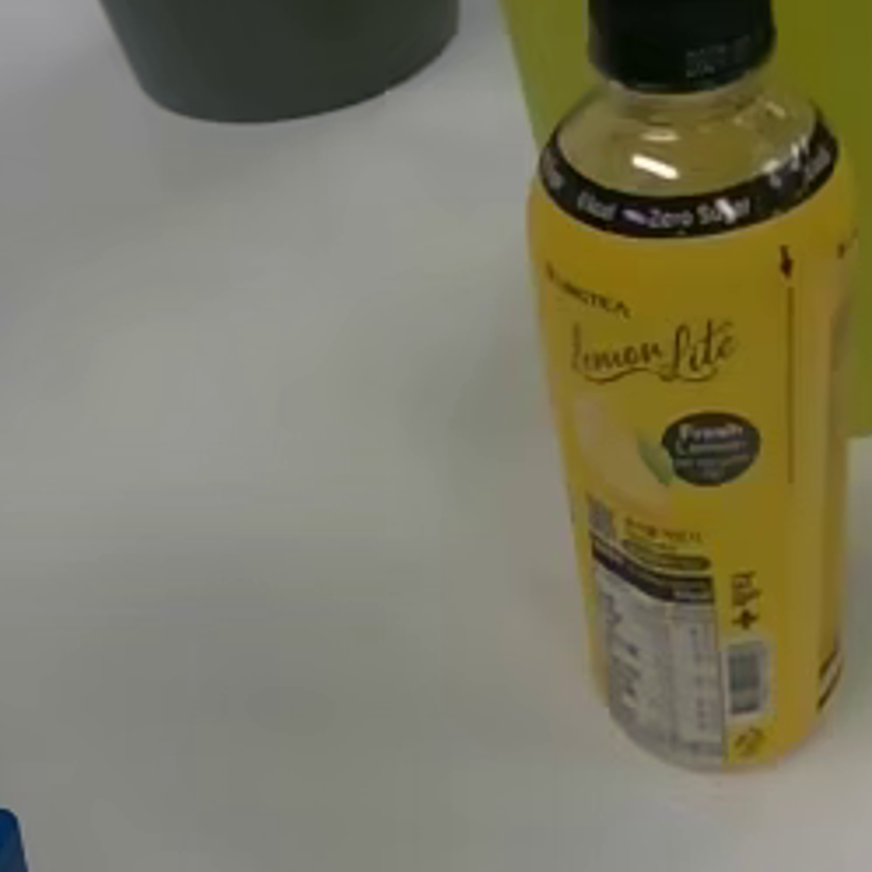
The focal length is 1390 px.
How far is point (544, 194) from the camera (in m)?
0.252
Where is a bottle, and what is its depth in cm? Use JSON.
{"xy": [691, 260], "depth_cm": 23.6}
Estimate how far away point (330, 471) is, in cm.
44.1
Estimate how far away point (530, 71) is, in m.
0.391
